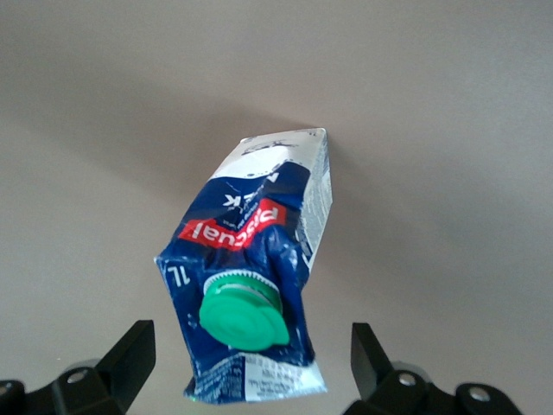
1. what correction lines the end effector up with the green cap? horizontal and vertical
Tell me briefly.
Move 3 mm to the left and 29 mm up to align with the green cap.
